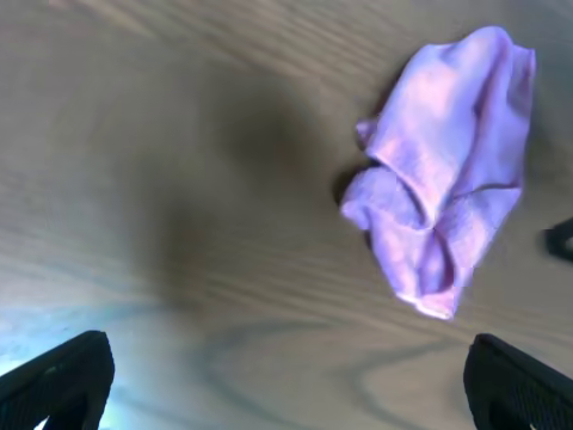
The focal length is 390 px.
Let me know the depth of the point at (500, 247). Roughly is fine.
36 centimetres

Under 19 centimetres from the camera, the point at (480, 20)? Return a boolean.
False

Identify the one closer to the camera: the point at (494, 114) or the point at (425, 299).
The point at (425, 299)

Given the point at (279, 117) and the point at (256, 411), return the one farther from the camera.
The point at (279, 117)

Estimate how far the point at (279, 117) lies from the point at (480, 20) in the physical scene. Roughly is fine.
27 centimetres

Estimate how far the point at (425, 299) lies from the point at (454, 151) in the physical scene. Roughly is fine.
12 centimetres

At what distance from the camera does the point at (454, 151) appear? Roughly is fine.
31 centimetres

